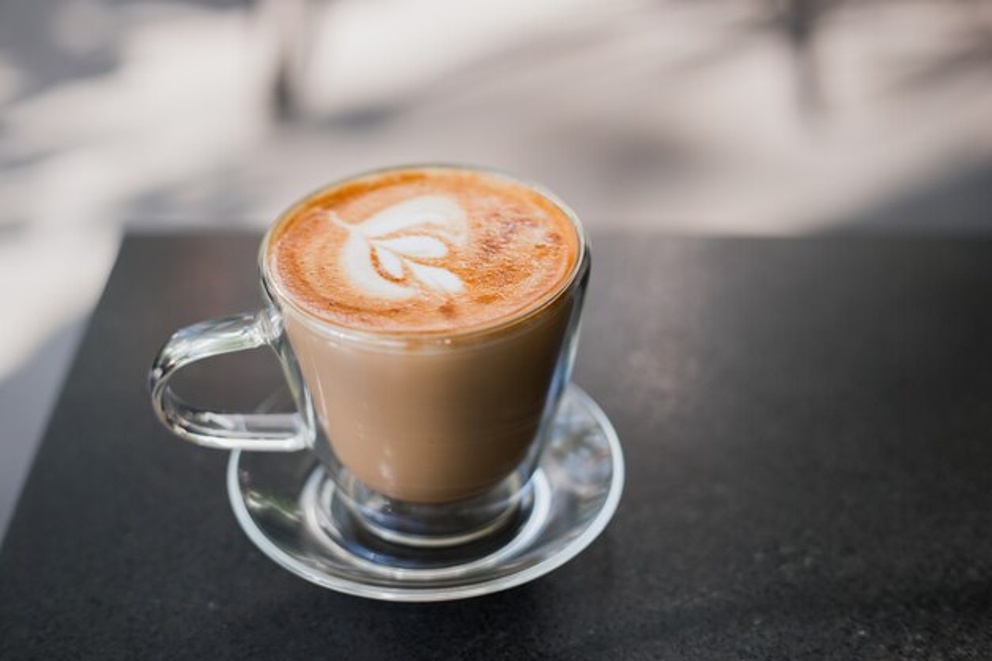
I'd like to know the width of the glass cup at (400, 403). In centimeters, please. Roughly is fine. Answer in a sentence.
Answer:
For the glass cup at (400, 403), the width is 11 centimeters.
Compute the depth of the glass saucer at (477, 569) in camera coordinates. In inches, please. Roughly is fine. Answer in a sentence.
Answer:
Measured from the camera, the glass saucer at (477, 569) is 22 inches away.
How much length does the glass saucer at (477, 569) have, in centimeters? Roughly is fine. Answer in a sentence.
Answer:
Based on the photo, the length of the glass saucer at (477, 569) is estimated at 11 centimeters.
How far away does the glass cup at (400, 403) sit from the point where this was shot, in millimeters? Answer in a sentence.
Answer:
The glass cup at (400, 403) lies at roughly 540 millimeters from the camera.
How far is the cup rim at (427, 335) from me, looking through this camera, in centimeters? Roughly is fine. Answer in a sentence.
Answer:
The cup rim at (427, 335) is at a depth of 52 centimeters.
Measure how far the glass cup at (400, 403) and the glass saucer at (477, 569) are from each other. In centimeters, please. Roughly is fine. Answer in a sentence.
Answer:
The distance separating the glass cup at (400, 403) and the glass saucer at (477, 569) is roughly 5 centimeters.
